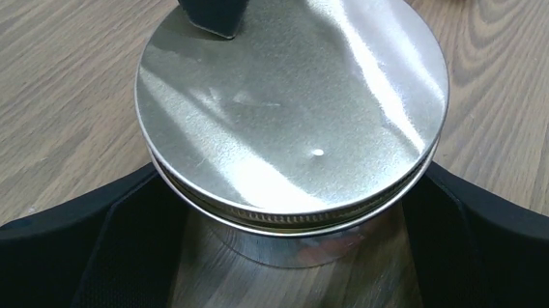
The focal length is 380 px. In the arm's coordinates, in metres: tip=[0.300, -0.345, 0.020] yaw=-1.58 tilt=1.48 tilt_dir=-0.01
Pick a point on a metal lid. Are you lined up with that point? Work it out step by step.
Metal lid: at (297, 122)
Where the gripper would land if it went straight down: (295, 152)
Gap right in the image ~ 0.000 m
Gap up in the image ~ -0.022 m, after correcting for the viewing angle (in raw pixels, the point is above the landing spot)
Image right, in the arm's axes = (cos(yaw), sin(yaw)) = (cos(-1.58), sin(-1.58)) = (-0.009, -1.000)
Image up, in the arm's axes = (-sin(yaw), cos(yaw)) = (1.000, -0.009)
Move = gap right * image right + gap up * image up = 0.000 * (-0.009, -1.000) + (-0.022) * (1.000, -0.009) = (-0.022, 0.000) m
Target = tip + move = (0.300, -0.345) + (-0.022, 0.000) = (0.278, -0.345) m
Length of the move = sqrt((-0.022)**2 + 0.000**2) = 0.022 m
Lined up (within 0.02 m)? 0.022 >= 0.02, so no
